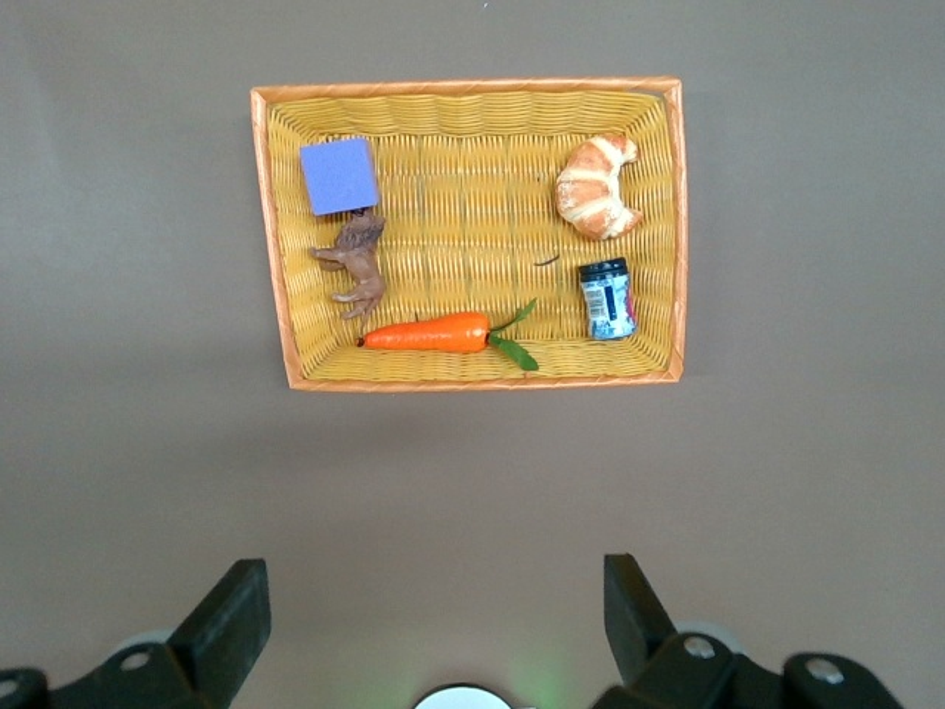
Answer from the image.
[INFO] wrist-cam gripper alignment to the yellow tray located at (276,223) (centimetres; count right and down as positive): (-17.1, -14.0)
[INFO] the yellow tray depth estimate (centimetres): 53.0
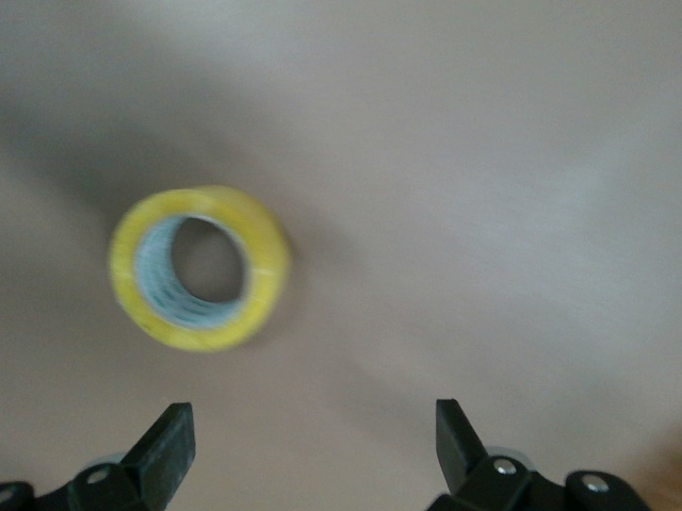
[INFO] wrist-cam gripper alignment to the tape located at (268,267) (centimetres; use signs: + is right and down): (-3.8, -4.0)
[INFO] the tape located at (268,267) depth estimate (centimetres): 27.0
